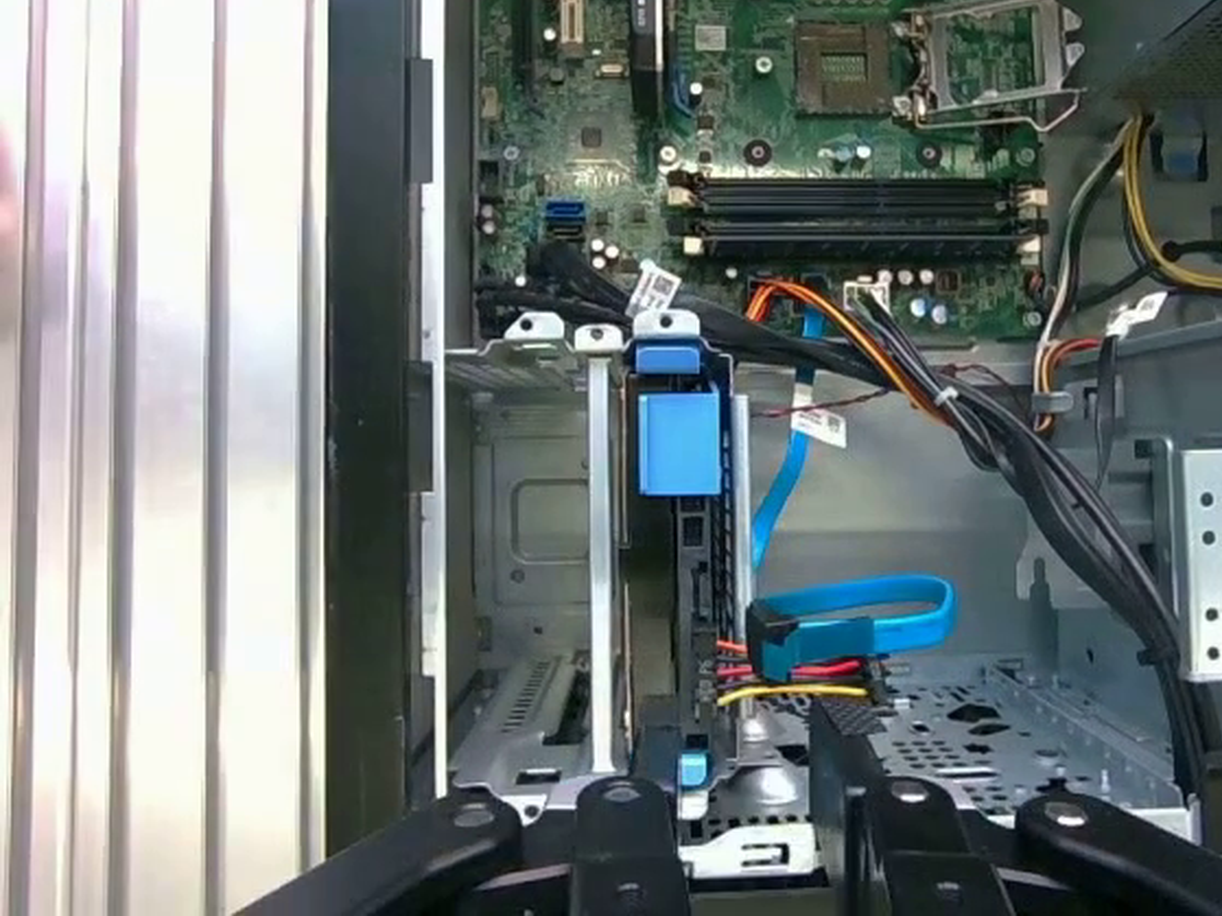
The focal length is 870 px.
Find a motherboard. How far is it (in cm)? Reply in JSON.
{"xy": [750, 73], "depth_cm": 37.5}
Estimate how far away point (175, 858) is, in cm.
36.1
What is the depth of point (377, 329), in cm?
20.6
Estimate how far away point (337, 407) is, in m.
0.204
